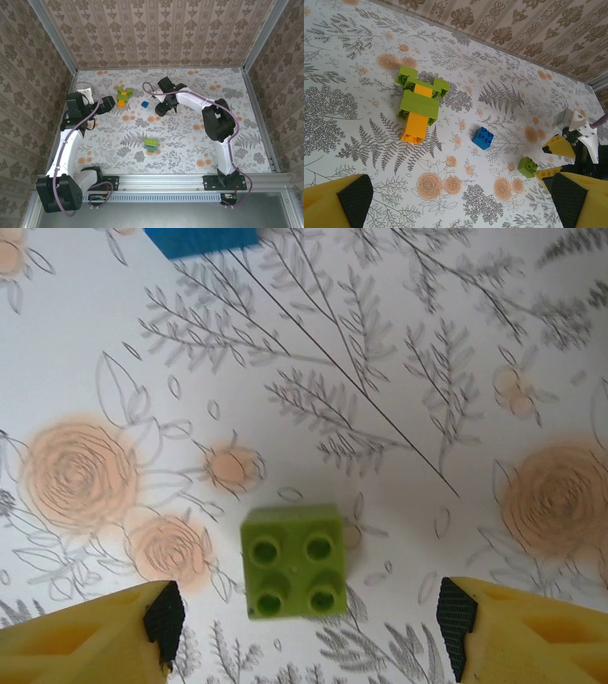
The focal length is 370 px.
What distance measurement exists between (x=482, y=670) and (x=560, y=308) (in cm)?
12.0

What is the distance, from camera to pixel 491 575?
0.135 metres

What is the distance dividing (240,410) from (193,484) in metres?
0.031

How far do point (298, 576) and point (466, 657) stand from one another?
5.1 cm

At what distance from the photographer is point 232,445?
0.427 feet

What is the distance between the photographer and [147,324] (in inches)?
4.96

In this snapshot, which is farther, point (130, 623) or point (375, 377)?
point (375, 377)

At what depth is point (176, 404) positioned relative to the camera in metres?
0.129

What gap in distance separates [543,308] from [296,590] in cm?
12.6

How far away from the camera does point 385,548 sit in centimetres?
13.4

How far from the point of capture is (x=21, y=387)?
0.419 feet

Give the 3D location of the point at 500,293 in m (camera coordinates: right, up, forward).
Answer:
(0.067, 0.056, 0.126)

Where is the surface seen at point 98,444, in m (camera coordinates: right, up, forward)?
(-0.073, 0.004, 0.130)

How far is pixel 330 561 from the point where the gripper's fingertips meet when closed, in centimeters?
2.1

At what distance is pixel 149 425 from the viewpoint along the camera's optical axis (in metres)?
0.129

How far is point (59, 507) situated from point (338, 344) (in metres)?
0.115

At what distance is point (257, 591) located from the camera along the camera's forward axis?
0.367ft

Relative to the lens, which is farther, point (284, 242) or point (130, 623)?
point (284, 242)

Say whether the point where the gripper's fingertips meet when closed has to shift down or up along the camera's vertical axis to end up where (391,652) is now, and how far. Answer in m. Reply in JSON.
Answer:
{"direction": "down", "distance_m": 0.038}

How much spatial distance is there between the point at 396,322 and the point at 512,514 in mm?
80

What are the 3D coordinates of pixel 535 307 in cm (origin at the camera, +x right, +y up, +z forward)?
(7.9, 5.1, 12.6)

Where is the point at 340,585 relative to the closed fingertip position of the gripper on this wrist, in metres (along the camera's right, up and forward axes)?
(0.009, -0.004, 0.020)

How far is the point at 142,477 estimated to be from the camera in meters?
0.131

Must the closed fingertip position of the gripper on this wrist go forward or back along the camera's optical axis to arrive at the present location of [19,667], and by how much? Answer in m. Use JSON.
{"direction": "back", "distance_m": 0.036}
